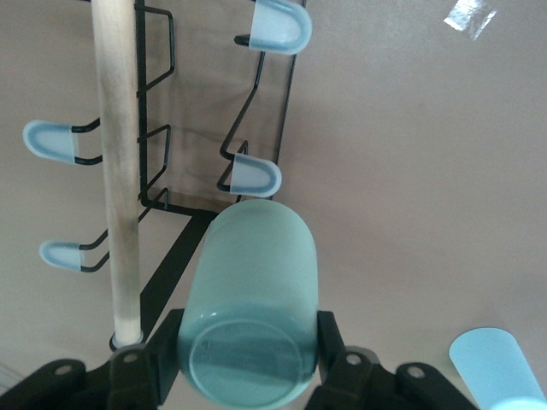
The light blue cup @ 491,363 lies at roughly 35.2 cm from the camera.
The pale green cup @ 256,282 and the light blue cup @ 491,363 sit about 35.6 cm from each other.
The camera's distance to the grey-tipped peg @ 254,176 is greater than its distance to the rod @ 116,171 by 2.6 cm.
